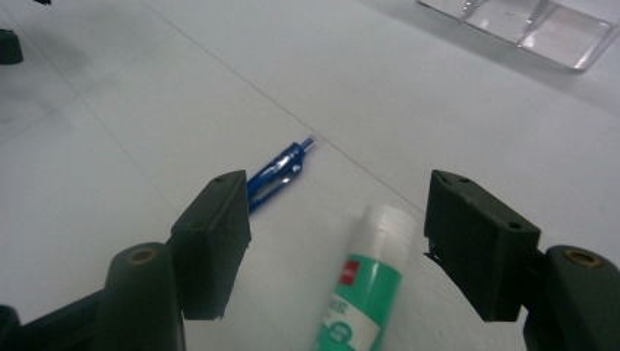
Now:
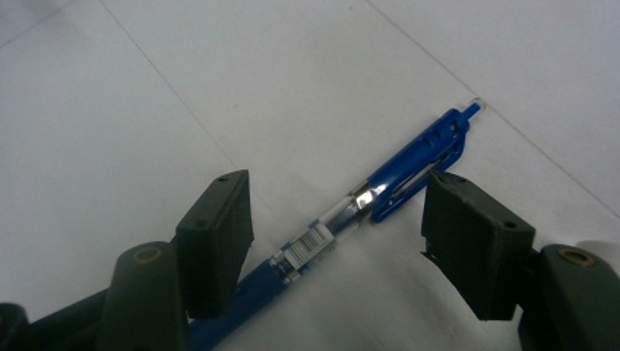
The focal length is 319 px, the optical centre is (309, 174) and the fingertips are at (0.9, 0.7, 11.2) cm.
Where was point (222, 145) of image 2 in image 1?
[159, 187]
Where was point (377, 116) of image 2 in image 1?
[254, 153]
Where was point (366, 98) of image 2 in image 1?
[247, 143]
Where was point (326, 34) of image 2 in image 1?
[225, 107]
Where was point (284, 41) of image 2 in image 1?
[198, 114]
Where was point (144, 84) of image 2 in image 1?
[107, 151]
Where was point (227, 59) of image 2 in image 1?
[161, 129]
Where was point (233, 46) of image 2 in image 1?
[166, 120]
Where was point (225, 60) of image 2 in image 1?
[161, 130]
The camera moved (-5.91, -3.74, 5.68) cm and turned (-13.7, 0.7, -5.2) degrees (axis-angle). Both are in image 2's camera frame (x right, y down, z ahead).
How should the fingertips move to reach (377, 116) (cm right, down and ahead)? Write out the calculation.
Match in image 1: (254, 153)
Lens distortion: small
Without the rotation = (254, 153) rotated by (13.7, -0.7, 5.2) degrees = (253, 68)
Parallax in x = 253 - 377 = -124 px
Pixels from centre = 253 - 309 = -56 px
Depth = (focal length * move right - pixels from centre * move ahead) / parallax = (319 * (-5.91) - (-56) * 5.68) / (-124) = (-1885.29 - (-318.08)) / (-124) = -1567.21 / (-124) = 12.6 cm
Right of the camera = (x - centre x) * depth / focal length = (377 - 309) * 12.6 / 319 = 2.7 cm
Down from the camera = (y - centre y) * depth / focal length = (116 - 174) * 12.6 / 319 = -2.3 cm
Offset = (right, down, depth) - fingertips = (2.7, -2.3, 12.6) - (0.9, 0.7, 11.2) = (1.8, -3.0, 1.4) cm
Is that point where the fingertips would close? no
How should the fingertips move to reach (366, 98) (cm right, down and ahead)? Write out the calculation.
Match in image 1: (247, 143)
Lens distortion: small
Without the rotation = (247, 143) rotated by (13.7, -0.7, 5.2) degrees = (246, 56)
Parallax in x = 246 - 366 = -120 px
Pixels from centre = 246 - 309 = -63 px
Depth = (focal length * move right - pixels from centre * move ahead) / parallax = (319 * (-5.91) - (-63) * 5.68) / (-120) = (-1885.29 - (-357.84)) / (-120) = -1527.45 / (-120) = 12.7 cm
Right of the camera = (x - centre x) * depth / focal length = (366 - 309) * 12.7 / 319 = 2.3 cm
Down from the camera = (y - centre y) * depth / focal length = (98 - 174) * 12.7 / 319 = -3.0 cm
Offset = (right, down, depth) - fingertips = (2.3, -3.0, 12.7) - (0.9, 0.7, 11.2) = (1.4, -3.7, 1.5) cm
Is that point where the fingertips would close? no
